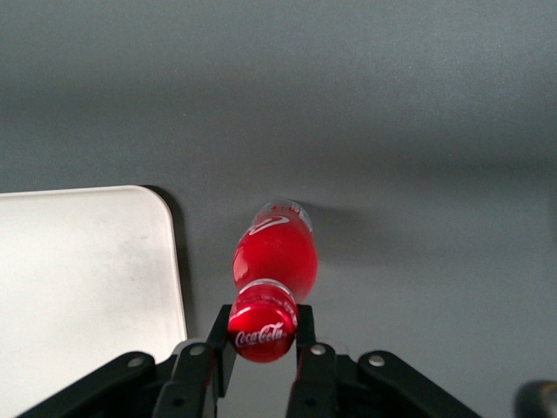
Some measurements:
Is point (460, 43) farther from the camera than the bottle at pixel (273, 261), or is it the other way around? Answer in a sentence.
Of point (460, 43) and the bottle at pixel (273, 261), the more remote from the camera is point (460, 43).
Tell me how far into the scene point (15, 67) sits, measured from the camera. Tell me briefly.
The distance between the lens and point (15, 67) is 0.284 m.
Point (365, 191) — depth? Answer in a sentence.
From where the picture was taken, point (365, 191) is about 0.295 m away.
